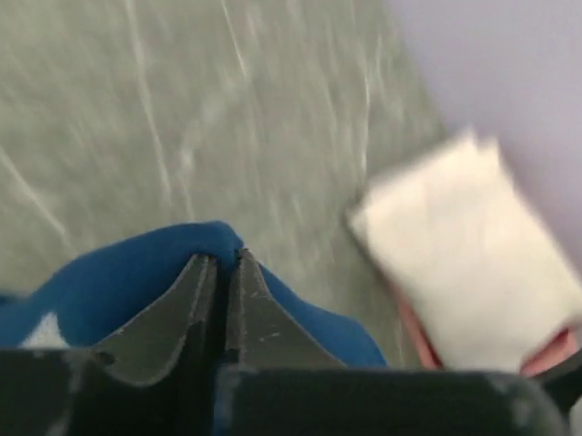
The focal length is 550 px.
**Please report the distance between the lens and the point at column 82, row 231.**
47.8 cm from the camera.

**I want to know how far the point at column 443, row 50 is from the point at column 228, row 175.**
Just about 36.8 cm.

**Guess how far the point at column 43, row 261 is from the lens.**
Maybe 45.4 cm.

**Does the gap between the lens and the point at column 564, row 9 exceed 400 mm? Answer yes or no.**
Yes

